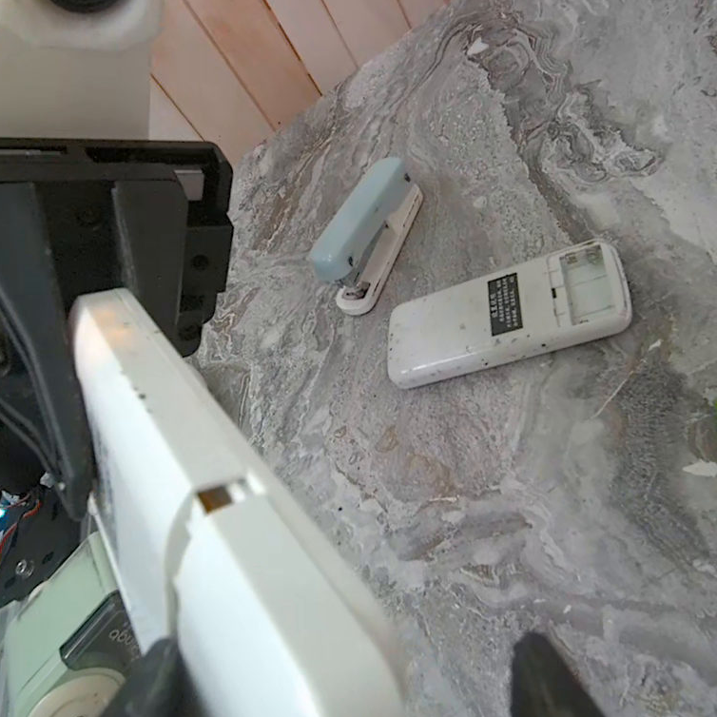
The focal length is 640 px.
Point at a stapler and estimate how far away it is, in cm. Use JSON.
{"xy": [361, 240], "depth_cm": 41.2}
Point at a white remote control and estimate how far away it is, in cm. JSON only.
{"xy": [552, 303], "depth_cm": 33.4}
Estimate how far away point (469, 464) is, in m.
0.326
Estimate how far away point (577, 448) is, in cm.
30.1
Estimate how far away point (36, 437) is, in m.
0.159
